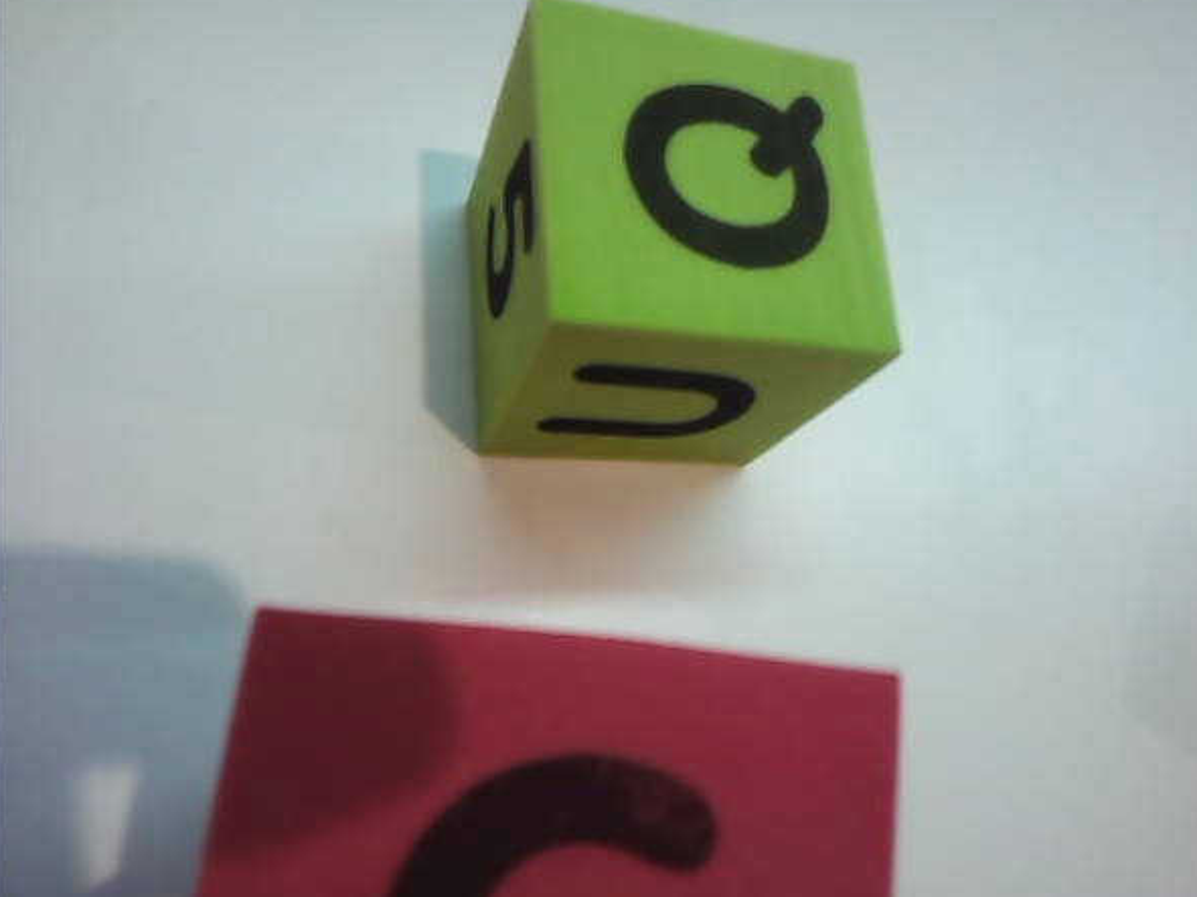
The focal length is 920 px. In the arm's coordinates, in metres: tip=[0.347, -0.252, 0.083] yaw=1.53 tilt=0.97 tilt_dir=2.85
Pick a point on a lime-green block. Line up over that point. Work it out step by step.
Lime-green block: pixel (683, 290)
Where the gripper would land: (567, 842)
Error right in the image ≈ 0.009 m
Error up in the image ≈ 0.067 m
Image right, in the arm's axes = (cos(yaw), sin(yaw)) = (cos(1.53), sin(1.53)) = (0.041, 0.999)
Image up, in the arm's axes = (-sin(yaw), cos(yaw)) = (-0.999, 0.041)
Move = error right * image right + error up * image up = 0.009 * (0.041, 0.999) + 0.067 * (-0.999, 0.041) = (-0.067, 0.012) m
Target = tip + move = (0.347, -0.252) + (-0.067, 0.012) = (0.280, -0.240) m
Length of the move = sqrt((-0.067)^2 + 0.012^2) = 0.068 m
Lined up before moving (within 0.02 m)? 0.068 >= 0.02, so no
